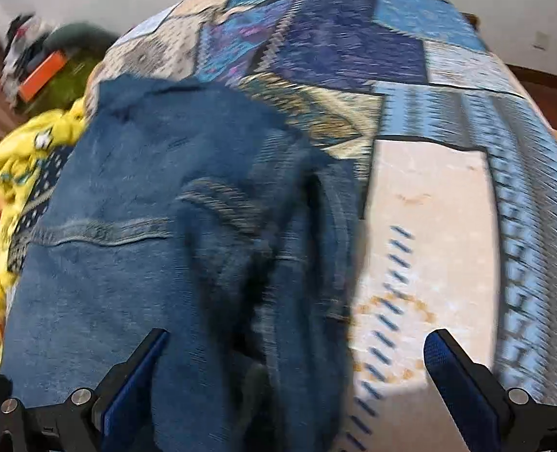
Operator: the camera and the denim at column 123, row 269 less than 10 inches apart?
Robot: yes
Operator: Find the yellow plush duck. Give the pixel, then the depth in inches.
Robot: not in frame
